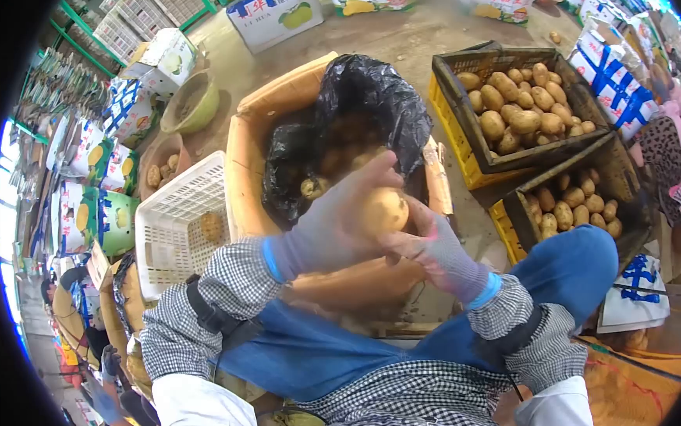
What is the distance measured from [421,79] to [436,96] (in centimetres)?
21.6

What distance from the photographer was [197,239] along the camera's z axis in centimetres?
92.4

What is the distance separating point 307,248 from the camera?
0.25 metres

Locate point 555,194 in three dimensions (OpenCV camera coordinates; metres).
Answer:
(0.736, -0.058, 0.576)

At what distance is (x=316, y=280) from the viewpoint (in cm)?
39.3

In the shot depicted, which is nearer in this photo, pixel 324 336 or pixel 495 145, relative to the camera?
pixel 324 336

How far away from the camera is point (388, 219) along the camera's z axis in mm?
240

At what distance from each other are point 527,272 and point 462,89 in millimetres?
528

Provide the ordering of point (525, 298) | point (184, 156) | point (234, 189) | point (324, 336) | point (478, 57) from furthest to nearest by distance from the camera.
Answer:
1. point (184, 156)
2. point (478, 57)
3. point (234, 189)
4. point (324, 336)
5. point (525, 298)

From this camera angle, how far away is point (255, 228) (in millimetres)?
487

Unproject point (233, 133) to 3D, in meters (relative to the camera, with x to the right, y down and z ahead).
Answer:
(-0.266, -0.192, 0.527)

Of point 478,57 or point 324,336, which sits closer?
point 324,336

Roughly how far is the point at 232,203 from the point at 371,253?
36.0 centimetres

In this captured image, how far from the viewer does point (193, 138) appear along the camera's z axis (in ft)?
3.59

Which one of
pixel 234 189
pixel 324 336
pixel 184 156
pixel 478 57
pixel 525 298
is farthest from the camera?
pixel 184 156

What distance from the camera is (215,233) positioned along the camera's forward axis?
85.9 centimetres

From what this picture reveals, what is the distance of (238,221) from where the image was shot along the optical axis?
463mm

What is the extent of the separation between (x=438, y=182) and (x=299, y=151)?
0.38 m

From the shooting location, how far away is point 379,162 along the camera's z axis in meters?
0.23

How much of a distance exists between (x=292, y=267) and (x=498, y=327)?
0.806 ft

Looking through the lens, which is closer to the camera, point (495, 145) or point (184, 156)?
point (495, 145)

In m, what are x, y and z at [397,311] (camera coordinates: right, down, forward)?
(0.167, 0.300, 0.672)

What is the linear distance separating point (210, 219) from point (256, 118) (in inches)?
18.68
